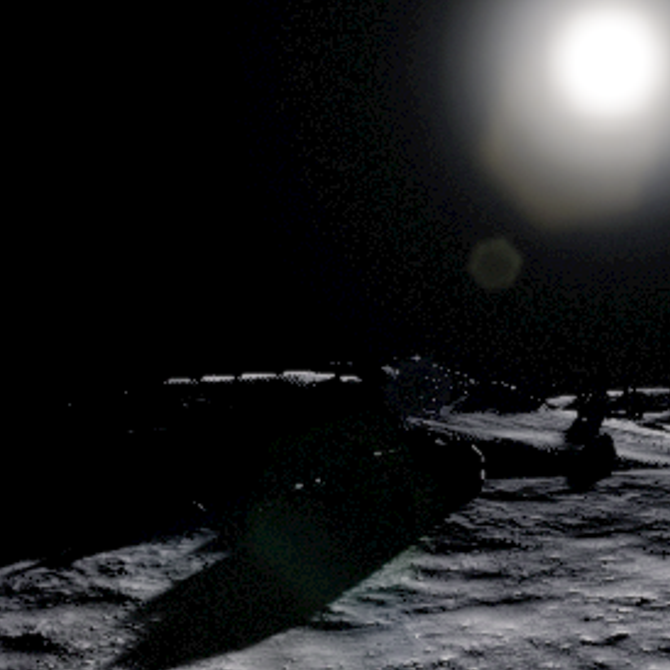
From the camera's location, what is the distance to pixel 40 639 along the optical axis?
7.22 m

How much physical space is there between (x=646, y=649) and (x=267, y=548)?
18.1 feet

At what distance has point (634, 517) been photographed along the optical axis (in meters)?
9.98

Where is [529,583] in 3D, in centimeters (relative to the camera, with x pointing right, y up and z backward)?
(199, -251, -763)

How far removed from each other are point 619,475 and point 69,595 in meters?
9.59

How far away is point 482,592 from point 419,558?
1.48m

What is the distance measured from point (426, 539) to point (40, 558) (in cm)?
447

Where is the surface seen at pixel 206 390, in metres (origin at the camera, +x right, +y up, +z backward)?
(-3.16, -1.55, -21.76)

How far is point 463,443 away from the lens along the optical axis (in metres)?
12.7

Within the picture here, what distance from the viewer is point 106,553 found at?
9.89 meters

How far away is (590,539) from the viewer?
29.8ft

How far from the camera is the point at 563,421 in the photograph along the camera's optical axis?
20.7 meters

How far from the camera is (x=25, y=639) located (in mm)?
7250

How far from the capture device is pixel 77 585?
8608 millimetres

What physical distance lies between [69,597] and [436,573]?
11.9 ft

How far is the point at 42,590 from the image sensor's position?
8524mm

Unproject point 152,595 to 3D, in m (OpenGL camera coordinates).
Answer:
(-1.69, -2.60, -8.17)
